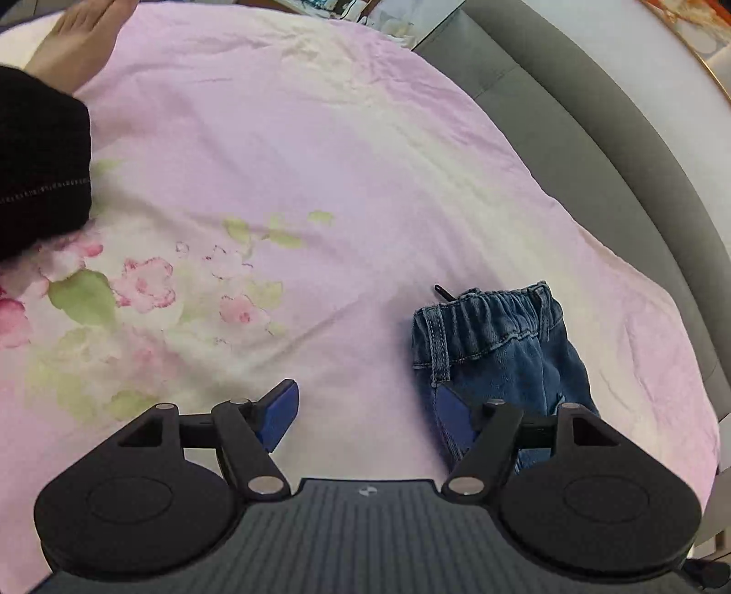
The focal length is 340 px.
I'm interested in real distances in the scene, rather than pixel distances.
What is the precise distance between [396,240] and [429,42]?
1.110 meters

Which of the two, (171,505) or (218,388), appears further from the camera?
(218,388)

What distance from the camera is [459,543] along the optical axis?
45 millimetres

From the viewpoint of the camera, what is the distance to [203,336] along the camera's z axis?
0.153 meters

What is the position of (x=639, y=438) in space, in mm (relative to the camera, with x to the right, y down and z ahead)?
(520, 255, 452)

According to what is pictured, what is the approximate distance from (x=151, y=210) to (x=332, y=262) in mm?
125

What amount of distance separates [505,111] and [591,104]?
0.315 metres

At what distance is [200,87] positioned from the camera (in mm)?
249

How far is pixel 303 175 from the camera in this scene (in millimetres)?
267

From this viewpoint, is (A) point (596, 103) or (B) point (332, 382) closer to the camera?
(B) point (332, 382)

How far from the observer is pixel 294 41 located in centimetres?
40.7

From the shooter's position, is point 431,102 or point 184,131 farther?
point 431,102

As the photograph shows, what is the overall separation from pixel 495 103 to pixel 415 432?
1.044 meters

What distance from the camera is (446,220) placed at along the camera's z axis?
374 mm

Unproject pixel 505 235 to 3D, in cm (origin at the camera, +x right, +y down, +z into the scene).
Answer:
(20.2, -10.1, 45.8)

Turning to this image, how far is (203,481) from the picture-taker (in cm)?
5.7

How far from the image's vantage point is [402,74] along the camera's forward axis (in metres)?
0.569

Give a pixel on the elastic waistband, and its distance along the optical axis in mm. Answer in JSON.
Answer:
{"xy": [494, 320], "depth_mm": 230}
